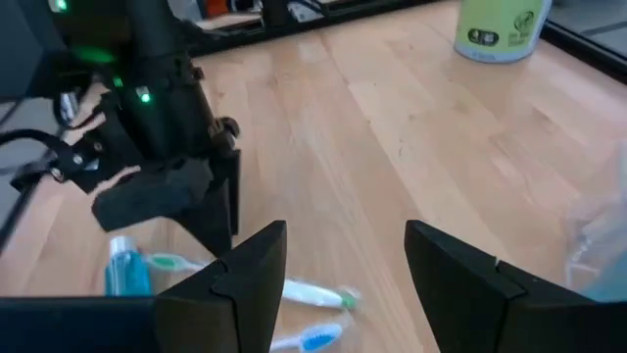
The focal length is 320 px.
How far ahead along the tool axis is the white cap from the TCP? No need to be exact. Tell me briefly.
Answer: 15cm from the fingertips.
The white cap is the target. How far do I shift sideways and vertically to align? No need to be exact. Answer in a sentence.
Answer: I'd say 19cm left and 10cm down.
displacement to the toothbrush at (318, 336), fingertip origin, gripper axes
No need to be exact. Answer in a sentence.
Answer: You'd move 1cm left, 13cm down and 8cm forward.
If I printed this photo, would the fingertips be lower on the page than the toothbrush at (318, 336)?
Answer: No.
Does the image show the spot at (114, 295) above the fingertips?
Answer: No.
